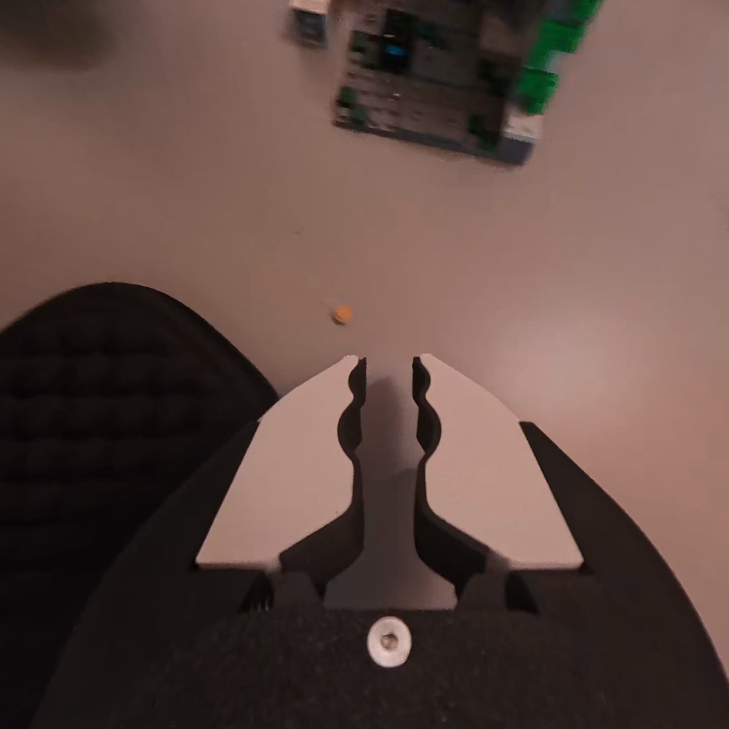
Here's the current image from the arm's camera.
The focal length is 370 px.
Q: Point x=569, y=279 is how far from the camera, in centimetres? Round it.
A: 17 centimetres
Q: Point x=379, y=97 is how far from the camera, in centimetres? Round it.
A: 19 centimetres
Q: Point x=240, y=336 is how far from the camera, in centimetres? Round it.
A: 17 centimetres
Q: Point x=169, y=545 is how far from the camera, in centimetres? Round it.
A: 7 centimetres
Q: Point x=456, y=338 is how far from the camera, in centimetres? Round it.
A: 17 centimetres
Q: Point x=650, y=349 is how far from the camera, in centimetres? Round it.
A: 17 centimetres
